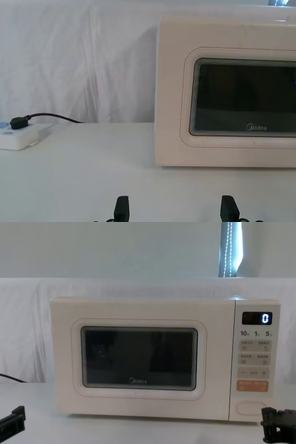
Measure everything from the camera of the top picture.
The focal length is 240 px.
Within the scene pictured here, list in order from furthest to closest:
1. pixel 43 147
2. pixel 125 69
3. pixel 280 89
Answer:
pixel 125 69, pixel 43 147, pixel 280 89

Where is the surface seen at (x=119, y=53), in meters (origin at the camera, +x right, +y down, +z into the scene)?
(-0.075, -0.152, 0.636)

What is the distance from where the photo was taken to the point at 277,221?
0.295m

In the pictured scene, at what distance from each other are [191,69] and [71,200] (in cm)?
25.9

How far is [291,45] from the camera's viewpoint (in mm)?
330

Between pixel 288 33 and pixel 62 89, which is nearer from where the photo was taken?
pixel 288 33

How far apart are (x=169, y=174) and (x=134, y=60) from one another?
350 millimetres

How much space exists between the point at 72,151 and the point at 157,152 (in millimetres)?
191

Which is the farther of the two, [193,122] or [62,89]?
[62,89]

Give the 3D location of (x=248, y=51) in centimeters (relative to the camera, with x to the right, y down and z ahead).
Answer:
(14.4, -8.5, 33.4)

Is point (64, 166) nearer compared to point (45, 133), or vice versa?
point (64, 166)

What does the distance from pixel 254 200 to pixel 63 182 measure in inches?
11.77

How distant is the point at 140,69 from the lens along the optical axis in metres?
0.650

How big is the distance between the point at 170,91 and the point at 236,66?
0.343 ft

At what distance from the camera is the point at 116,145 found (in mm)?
511

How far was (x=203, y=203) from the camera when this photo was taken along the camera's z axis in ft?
1.089

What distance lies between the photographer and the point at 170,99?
361 mm

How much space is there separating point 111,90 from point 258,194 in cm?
45.7

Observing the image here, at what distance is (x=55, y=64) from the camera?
0.642 m

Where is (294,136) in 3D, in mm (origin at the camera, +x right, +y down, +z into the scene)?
(249, 43, 385)

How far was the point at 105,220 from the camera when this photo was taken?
1.008 feet

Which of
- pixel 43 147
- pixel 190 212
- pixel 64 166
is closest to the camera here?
pixel 190 212

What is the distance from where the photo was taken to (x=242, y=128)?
1.254 ft
